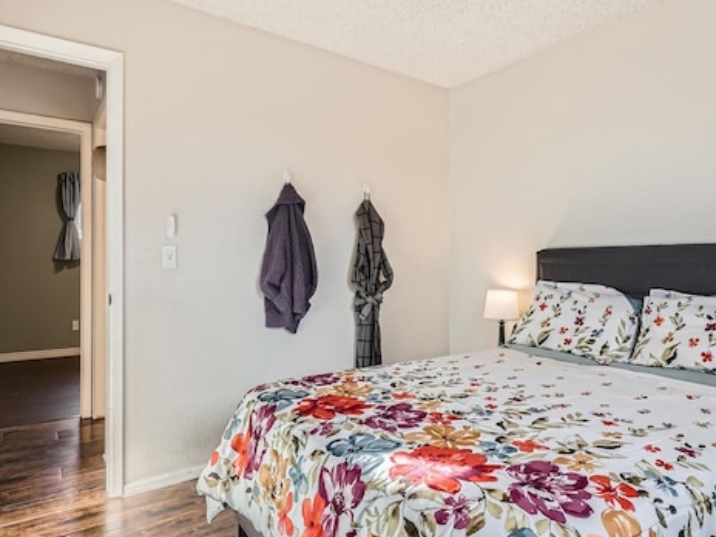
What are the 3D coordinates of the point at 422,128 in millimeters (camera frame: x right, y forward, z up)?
(510, 3851, 1096)

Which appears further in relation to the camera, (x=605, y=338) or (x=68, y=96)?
(x=68, y=96)

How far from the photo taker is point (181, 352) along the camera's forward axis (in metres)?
2.89

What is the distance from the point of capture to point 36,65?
11.9ft

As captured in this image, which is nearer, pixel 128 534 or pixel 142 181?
pixel 128 534

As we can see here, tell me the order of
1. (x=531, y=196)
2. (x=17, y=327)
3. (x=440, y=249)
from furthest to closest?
1. (x=17, y=327)
2. (x=440, y=249)
3. (x=531, y=196)

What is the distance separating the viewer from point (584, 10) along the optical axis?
2685 millimetres

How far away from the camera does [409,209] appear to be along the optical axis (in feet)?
12.4

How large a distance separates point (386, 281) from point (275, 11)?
1.81 m

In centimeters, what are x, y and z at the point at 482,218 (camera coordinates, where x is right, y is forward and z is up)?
(96, 374, 39)

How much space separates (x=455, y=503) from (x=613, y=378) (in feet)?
4.38

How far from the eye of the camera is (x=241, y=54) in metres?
3.03

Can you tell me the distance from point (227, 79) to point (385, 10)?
1.00 metres

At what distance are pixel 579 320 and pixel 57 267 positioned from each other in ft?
20.4

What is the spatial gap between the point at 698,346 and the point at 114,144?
2966 millimetres

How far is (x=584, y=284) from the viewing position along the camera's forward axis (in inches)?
109

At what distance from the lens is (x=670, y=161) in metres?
2.55

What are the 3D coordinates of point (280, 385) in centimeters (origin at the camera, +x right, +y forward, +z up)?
(-32, 212, -48)

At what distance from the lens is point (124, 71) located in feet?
8.85

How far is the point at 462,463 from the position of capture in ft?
4.13

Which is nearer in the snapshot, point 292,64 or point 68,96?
point 292,64

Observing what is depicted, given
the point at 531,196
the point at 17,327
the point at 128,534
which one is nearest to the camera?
the point at 128,534

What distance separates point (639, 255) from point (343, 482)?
2087 millimetres
